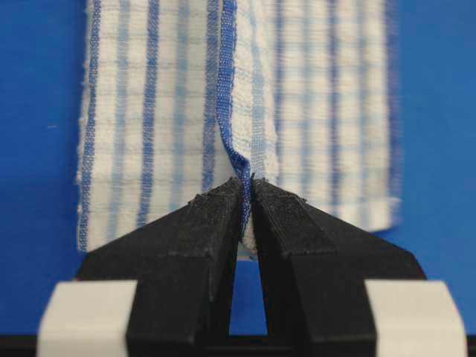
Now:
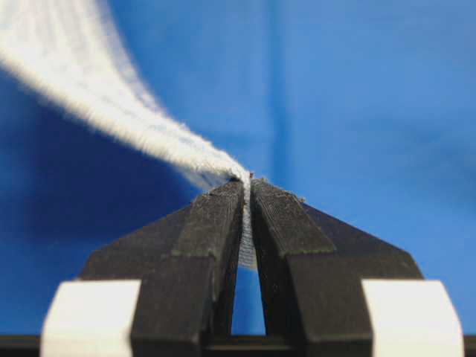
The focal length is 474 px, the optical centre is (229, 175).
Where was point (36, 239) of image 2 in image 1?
[21, 126]
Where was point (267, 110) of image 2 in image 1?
out of view
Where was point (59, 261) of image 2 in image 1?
[54, 155]
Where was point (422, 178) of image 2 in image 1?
out of view
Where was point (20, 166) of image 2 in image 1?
out of view
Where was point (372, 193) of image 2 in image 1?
out of view
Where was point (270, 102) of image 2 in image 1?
out of view
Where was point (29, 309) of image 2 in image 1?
[18, 219]
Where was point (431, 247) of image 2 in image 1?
out of view
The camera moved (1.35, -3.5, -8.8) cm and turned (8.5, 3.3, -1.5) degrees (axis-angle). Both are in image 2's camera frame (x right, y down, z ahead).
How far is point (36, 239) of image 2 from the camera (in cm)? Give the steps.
Same point in image 1: (21, 126)
Lens distortion: small
Corrected for the turn = (21, 126) rotated by (-8.5, -3.3, 1.5) degrees = (-11, 190)
Disparity in y = 190 − 239 = -49 px
Pixels from centre = 190 − 175 = 15 px
Depth = (focal length × move down − pixels from centre × move ahead) ÷ disparity = (474 × (-3.5) − 15 × (-8.8)) ÷ (-49) = (-1659 − (-132)) ÷ (-49) = -1527 ÷ (-49) = 31.2 cm
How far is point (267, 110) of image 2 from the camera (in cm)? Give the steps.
Same point in image 1: out of view, so can't triangulate
Depth ≈ 35.3 cm
